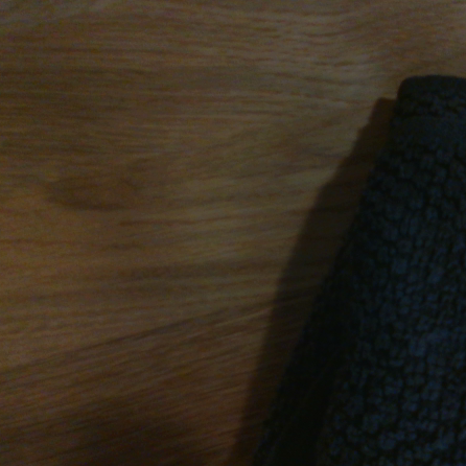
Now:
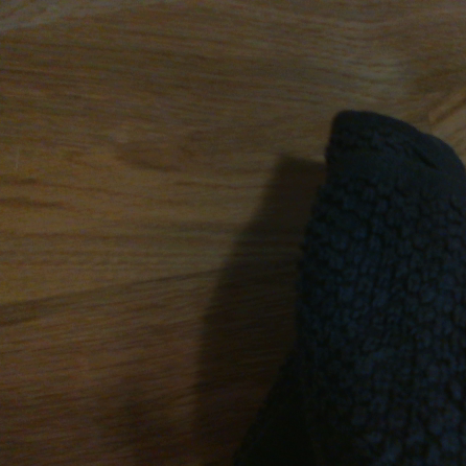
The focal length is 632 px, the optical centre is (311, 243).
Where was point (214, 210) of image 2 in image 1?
[170, 251]
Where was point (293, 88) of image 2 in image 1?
[249, 99]
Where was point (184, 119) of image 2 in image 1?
[124, 147]
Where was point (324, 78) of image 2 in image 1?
[285, 84]
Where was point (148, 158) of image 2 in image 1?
[85, 196]
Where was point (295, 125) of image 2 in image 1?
[256, 142]
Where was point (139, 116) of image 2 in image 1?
[69, 148]
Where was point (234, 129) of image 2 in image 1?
[185, 152]
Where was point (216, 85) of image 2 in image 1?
[159, 103]
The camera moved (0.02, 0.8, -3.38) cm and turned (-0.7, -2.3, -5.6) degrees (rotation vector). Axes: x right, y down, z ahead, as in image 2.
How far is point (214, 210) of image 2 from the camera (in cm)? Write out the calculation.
Same point in image 1: (170, 251)
Lens distortion: small
With the camera's turn undone = (170, 251) rotated by (0.7, 2.3, 5.6) degrees = (197, 231)
Shift in y = 231 - 210 = 21 px
Pixels from centre = 231 - 243 = -12 px
Depth = (focal length × move down - pixels from centre × move ahead) / shift = (632 × 0.8 - (-12) × (-3.38)) / 21 = (505.6 - 40.56) / 21 = 465.04 / 21 = 22.1 cm
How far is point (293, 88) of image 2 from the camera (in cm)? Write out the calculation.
Same point in image 1: (249, 99)
Lens distortion: small
With the camera's turn undone = (249, 99) rotated by (0.7, 2.3, 5.6) degrees = (289, 87)
Shift in x = 289 - 293 = -4 px, too small to triangulate
Depth by eye ≈ 22.8 cm
